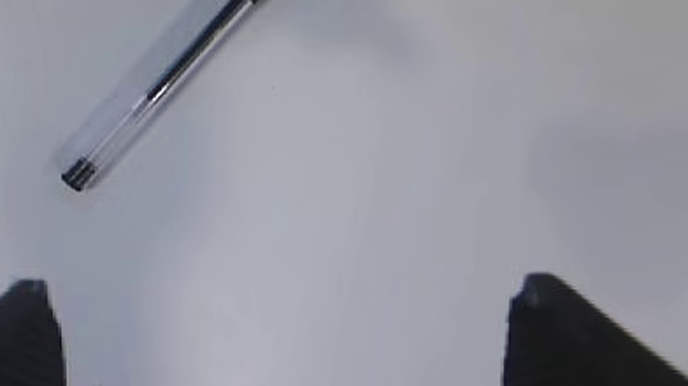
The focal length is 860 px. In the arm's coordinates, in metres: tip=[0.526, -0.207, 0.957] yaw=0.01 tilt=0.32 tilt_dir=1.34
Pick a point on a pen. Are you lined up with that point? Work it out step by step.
Pen: at (100, 144)
Going straight down, the gripper lands at: (231, 142)
Gap right in the picture ≈ -0.042 m
Gap up in the picture ≈ 0.000 m
Picture right, in the arm's axes = (cos(yaw), sin(yaw)) = (cos(0.01), sin(0.01)) = (1.000, 0.010)
Picture up, in the arm's axes = (-sin(yaw), cos(yaw)) = (-0.010, 1.000)
Move = gap right · picture right + gap up · picture up = -0.042 · (1.000, 0.010) + 0.000 · (-0.010, 1.000) = (-0.042, 0.000) m
Goal = tip + move = (0.526, -0.207) + (-0.042, 0.000) = (0.484, -0.207) m
Distance to move = √((-0.042)² + 0.000²) = 0.042 m
Lined up (within 0.02 m)? 0.042 ≥ 0.02, so no
